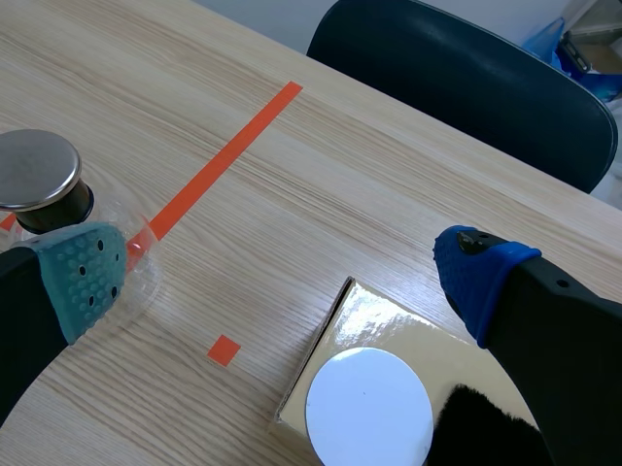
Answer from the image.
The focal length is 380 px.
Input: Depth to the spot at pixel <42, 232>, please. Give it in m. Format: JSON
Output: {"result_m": 0.209}
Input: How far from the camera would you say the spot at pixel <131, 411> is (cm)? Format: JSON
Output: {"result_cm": 27.6}
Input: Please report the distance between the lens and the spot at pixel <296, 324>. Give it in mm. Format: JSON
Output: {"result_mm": 329}
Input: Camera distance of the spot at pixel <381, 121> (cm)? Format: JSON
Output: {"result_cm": 48.0}
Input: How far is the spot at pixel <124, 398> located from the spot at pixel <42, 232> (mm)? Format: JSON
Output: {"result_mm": 142}
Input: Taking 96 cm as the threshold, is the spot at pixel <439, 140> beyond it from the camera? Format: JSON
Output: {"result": false}
